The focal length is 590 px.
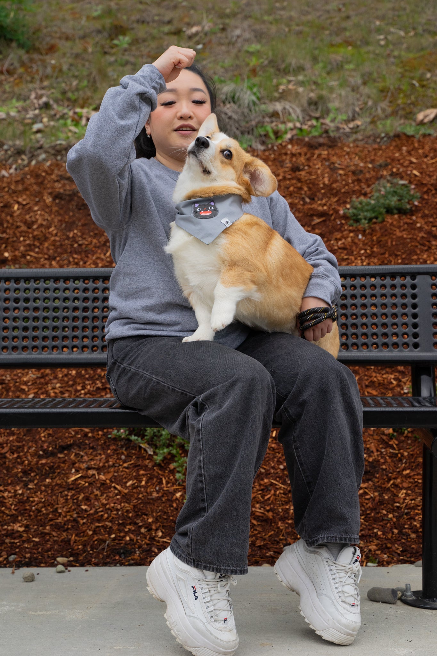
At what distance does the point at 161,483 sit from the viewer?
124 inches

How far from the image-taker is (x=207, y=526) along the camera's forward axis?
1.56 m

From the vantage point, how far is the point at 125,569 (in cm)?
247

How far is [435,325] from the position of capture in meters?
2.58

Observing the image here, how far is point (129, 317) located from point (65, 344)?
66 cm

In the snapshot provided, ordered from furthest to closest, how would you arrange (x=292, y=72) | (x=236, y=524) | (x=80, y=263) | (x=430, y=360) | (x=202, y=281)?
(x=292, y=72) > (x=80, y=263) > (x=430, y=360) > (x=202, y=281) > (x=236, y=524)

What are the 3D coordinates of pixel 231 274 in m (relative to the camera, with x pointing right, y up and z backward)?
(0.05, 0.18, -2.02)

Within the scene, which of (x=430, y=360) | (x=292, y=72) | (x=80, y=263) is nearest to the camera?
(x=430, y=360)

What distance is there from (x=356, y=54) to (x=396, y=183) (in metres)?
3.27

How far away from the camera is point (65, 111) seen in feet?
21.1

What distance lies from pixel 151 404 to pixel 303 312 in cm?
67

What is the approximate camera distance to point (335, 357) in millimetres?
2021

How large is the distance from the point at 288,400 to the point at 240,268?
505mm

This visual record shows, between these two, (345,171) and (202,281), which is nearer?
(202,281)

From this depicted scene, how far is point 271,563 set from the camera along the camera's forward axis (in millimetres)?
2705

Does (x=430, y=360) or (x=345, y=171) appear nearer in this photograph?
(x=430, y=360)

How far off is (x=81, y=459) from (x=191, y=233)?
1748 mm

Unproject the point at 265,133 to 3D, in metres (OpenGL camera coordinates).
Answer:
(0.46, 1.90, -5.73)

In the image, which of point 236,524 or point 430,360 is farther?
point 430,360

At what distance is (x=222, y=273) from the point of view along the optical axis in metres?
2.05

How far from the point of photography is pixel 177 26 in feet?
28.3

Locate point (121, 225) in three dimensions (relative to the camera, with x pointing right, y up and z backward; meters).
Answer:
(-0.36, 0.38, -2.16)

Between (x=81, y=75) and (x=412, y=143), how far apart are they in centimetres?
419
